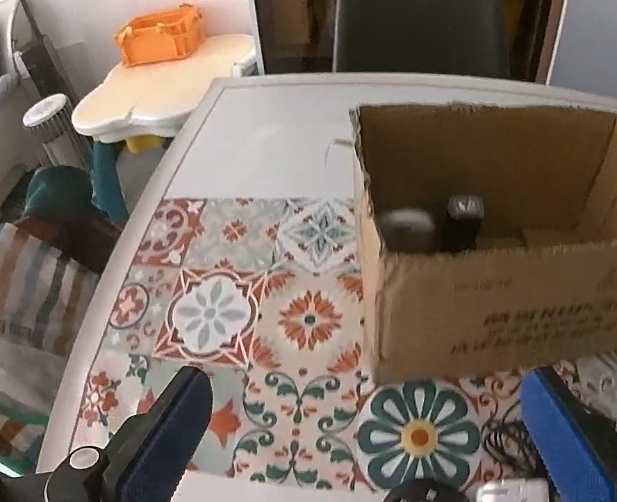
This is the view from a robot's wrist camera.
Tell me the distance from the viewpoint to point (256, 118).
Around 58.0 centimeters.
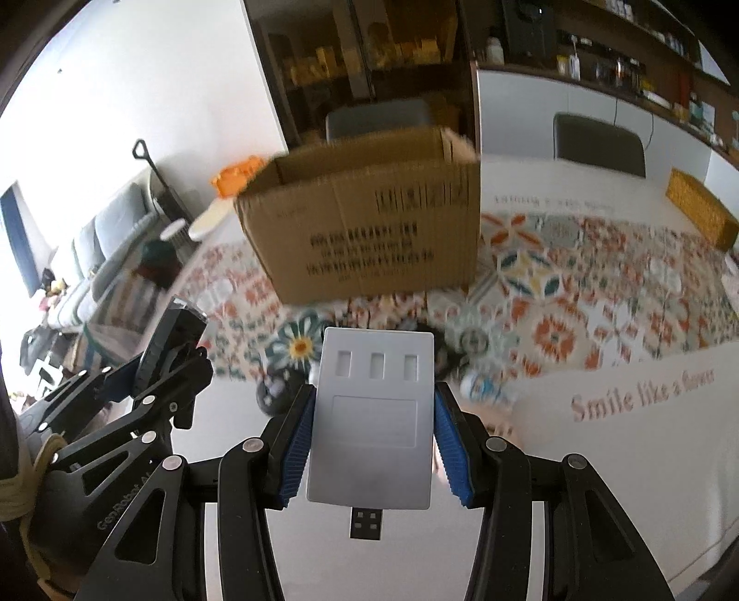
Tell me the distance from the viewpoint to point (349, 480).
Around 9.2 centimeters.
